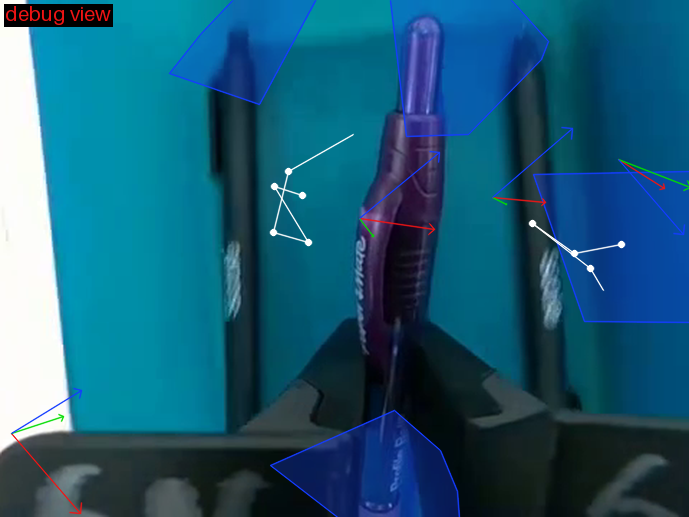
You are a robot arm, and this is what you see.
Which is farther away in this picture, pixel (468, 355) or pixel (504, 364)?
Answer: That's pixel (504, 364).
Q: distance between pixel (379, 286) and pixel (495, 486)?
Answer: Estimated: 35 mm.
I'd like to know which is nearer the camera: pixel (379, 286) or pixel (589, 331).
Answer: pixel (379, 286)
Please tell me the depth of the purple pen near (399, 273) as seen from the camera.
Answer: Roughly 82 mm from the viewpoint.
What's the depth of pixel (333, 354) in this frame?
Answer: 86 mm, roughly.
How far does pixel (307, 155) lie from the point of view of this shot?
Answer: It's about 136 mm away.
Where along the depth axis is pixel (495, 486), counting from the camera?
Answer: Roughly 58 mm.
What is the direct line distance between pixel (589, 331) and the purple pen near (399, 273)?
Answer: About 79 mm, straight-line.
